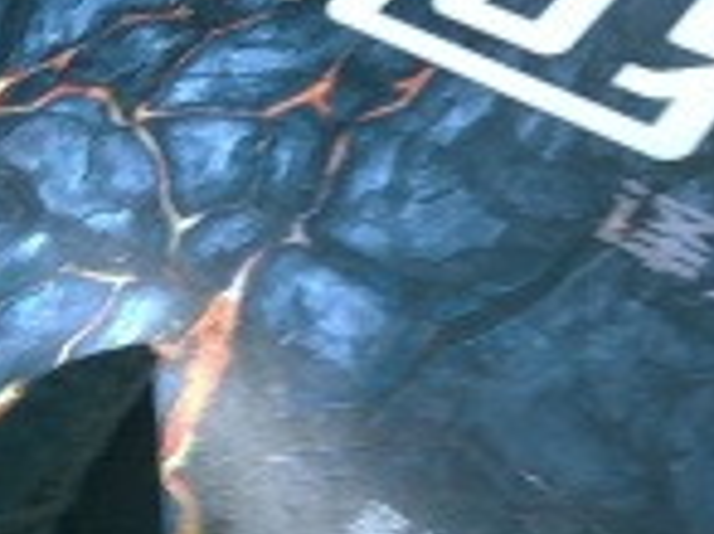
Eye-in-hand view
Operator: From the camera, how far is pixel (692, 366)? (Unit: centimetres) Round it. Tell me briefly.
Robot: Roughly 10 cm.
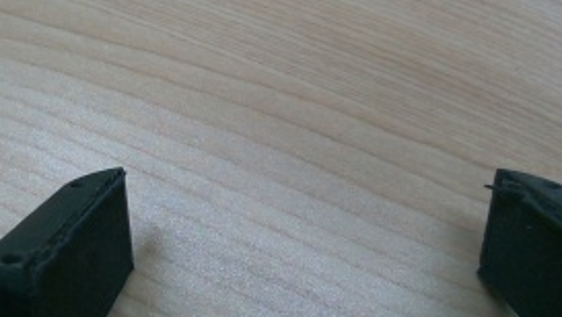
Operator: From the camera, how far is pixel (435, 278)? (Unit: centimetres) Round it. Tell me briefly.
Robot: Roughly 10 cm.
